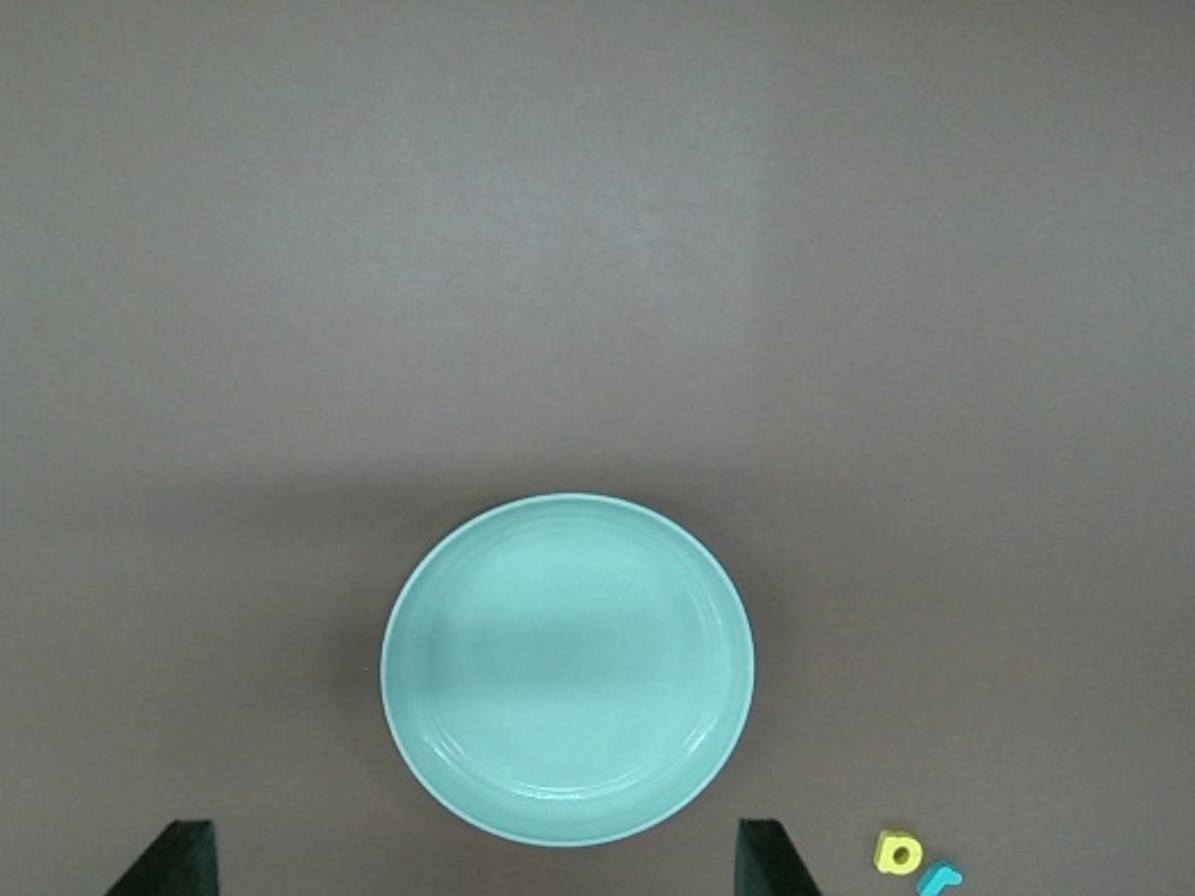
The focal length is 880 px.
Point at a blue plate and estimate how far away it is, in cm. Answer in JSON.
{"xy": [569, 645], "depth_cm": 48.4}
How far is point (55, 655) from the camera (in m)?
0.479
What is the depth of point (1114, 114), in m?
0.445
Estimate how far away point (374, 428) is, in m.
0.463
